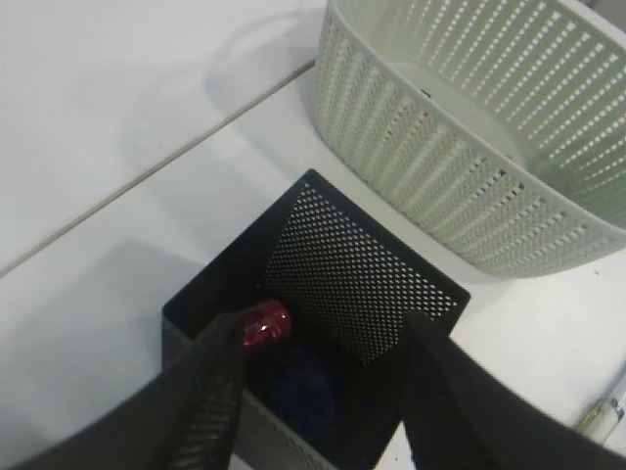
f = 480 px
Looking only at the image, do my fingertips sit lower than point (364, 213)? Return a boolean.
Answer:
True
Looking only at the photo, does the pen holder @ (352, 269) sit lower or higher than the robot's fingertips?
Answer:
Higher
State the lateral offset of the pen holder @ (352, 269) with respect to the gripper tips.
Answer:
Right by 1.3 centimeters
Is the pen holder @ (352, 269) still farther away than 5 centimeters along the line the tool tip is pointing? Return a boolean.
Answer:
True
